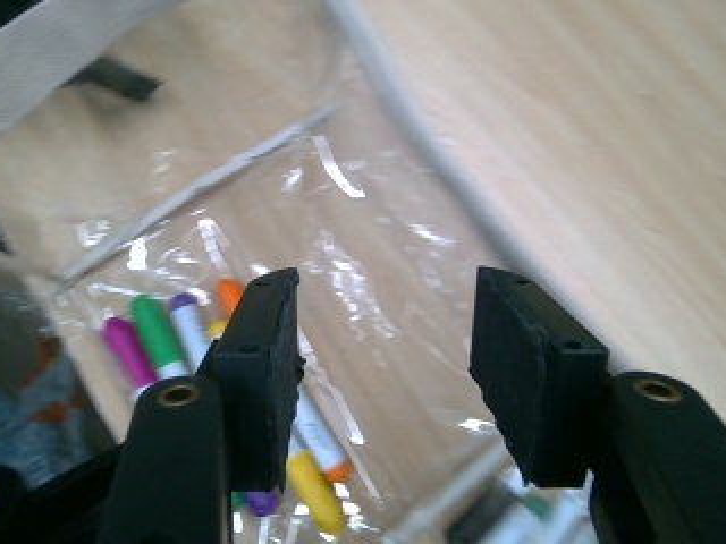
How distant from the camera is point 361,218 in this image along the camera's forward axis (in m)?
0.322

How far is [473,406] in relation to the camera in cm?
29.6

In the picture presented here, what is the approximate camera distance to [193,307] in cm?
29.2

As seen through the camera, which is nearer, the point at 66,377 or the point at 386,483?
the point at 386,483

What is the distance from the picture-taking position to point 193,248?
31.1 centimetres

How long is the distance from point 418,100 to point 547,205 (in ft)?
0.372

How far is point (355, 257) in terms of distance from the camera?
31.5cm

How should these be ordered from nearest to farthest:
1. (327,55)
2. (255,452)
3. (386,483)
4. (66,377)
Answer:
(255,452) → (386,483) → (66,377) → (327,55)

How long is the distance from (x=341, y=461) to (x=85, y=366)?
0.164 m

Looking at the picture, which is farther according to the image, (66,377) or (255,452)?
(66,377)

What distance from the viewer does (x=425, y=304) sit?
310 millimetres

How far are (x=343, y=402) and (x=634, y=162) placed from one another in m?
0.253

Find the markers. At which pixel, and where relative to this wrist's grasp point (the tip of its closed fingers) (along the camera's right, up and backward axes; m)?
[159,334], offset (-0.123, -0.030, -0.170)

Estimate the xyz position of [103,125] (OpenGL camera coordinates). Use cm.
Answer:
(-17.8, 10.1, -33.0)

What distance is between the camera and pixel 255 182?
1.064 feet

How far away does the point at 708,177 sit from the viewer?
0.340 metres

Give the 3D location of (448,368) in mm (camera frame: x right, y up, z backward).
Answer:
(51, -58, -301)

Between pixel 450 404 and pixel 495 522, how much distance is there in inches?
2.60
